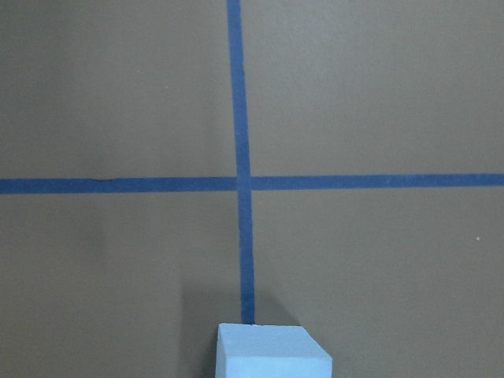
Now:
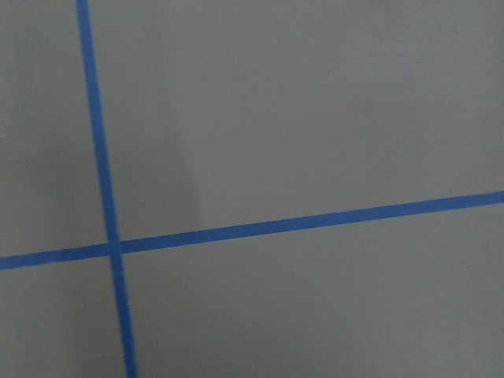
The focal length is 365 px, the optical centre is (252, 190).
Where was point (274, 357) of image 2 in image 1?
out of view
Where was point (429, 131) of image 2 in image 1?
[47, 95]
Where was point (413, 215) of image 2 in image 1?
[8, 195]
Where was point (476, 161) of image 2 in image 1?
[102, 139]
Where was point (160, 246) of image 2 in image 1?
out of view
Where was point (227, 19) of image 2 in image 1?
out of view
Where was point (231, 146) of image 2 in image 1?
out of view
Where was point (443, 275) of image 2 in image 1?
[35, 273]
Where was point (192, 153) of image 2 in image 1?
out of view
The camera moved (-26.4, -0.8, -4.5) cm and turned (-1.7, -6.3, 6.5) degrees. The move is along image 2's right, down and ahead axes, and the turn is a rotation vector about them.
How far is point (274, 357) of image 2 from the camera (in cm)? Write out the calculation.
Match in image 1: out of view, so can't triangulate
Estimated depth ≈ 29.4 cm
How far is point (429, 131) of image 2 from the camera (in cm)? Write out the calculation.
Match in image 1: (47, 95)
Lens distortion: small
Corrected for the turn = (47, 95) rotated by (1.7, 6.3, -6.5) degrees = (86, 109)
Parallax in x = 86 − 429 = -343 px
Pixels from centre = 86 − 252 = -166 px
Depth = (focal length × move right − pixels from centre × move ahead) / parallax = (365 × (-26.4) − (-166) × (-4.5)) / (-343) = (-9636 − 747) / (-343) = -10383 / (-343) = 30.3 cm
